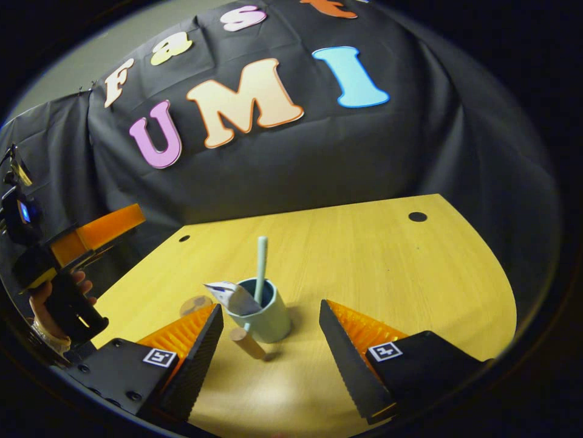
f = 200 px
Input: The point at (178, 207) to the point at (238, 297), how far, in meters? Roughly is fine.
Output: The point at (178, 207) and the point at (238, 297) are 0.82 metres apart.
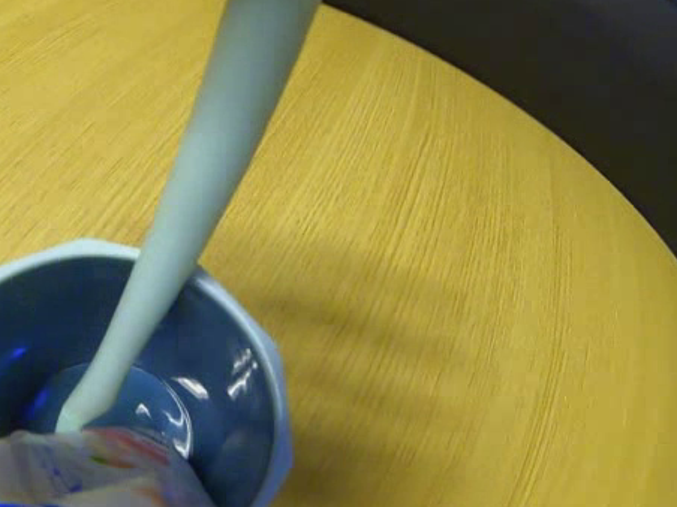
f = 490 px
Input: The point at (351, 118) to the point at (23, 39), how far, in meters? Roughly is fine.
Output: The point at (351, 118) and the point at (23, 39) are 0.25 metres apart.
